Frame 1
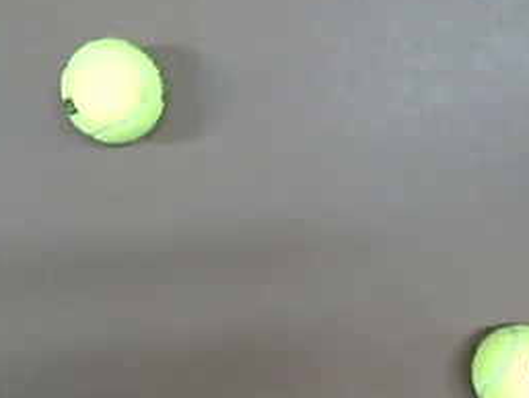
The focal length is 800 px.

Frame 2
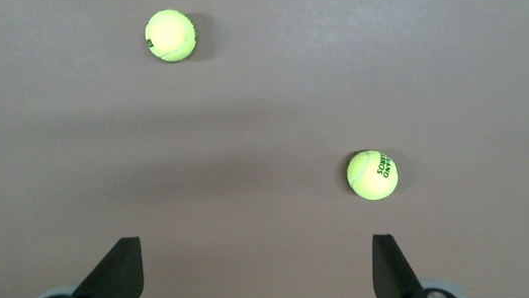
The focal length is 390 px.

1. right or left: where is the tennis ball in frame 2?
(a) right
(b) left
b
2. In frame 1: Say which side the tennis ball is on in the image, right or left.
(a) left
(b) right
a
